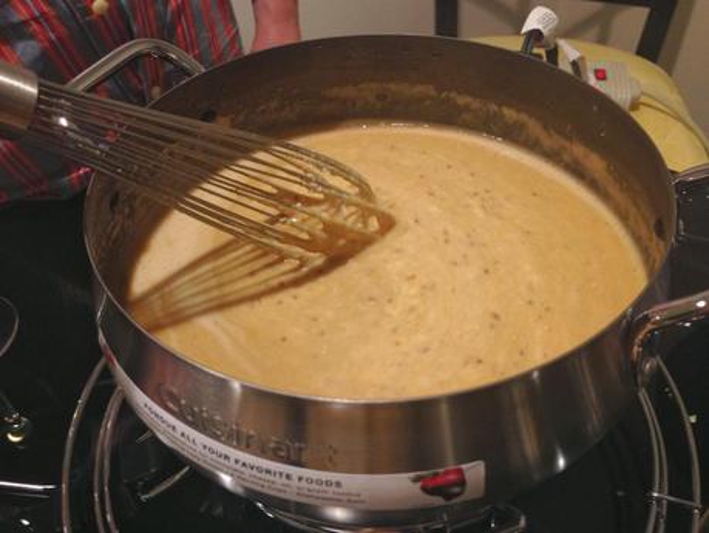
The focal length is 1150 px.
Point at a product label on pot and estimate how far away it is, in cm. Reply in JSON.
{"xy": [308, 478], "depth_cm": 49.1}
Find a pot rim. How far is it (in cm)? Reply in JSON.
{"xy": [427, 396], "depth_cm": 46.1}
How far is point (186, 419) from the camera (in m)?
0.502
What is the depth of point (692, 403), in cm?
64.2
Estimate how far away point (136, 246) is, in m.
0.712
